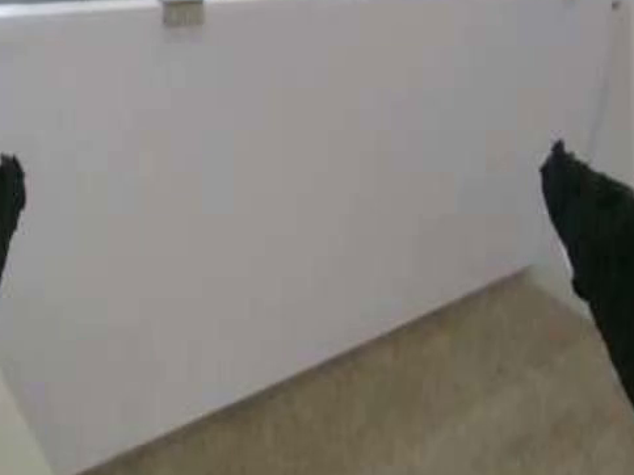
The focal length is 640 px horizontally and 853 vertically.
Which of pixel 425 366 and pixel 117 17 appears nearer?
pixel 117 17

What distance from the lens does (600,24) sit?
112.9 centimetres

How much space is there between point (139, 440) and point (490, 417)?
485mm

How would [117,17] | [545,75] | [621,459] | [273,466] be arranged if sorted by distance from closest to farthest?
[117,17] < [273,466] < [621,459] < [545,75]

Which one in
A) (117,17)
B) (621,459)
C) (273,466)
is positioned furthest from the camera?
(621,459)

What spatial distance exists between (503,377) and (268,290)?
404 mm

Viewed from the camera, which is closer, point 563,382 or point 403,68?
point 403,68

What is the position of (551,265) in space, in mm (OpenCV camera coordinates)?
(412, 34, 1203)

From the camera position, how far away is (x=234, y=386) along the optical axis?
2.694 feet

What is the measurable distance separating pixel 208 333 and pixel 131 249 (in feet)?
0.478

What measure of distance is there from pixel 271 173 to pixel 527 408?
1.557 ft

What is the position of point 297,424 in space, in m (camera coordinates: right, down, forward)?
(-0.029, 0.181, 0.853)

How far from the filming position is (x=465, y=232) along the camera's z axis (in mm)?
1054

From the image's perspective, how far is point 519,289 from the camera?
3.949 ft

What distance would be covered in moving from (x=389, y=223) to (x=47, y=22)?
1.742 ft

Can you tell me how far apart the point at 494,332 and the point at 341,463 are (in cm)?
38.0

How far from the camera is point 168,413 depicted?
76.4 centimetres

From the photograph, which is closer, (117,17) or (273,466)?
(117,17)

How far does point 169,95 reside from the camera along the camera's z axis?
2.070ft

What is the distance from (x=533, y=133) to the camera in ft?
3.592

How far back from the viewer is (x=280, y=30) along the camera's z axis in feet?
2.290

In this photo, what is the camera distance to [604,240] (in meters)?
0.113

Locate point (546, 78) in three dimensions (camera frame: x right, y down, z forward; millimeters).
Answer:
(365, -196, 1073)
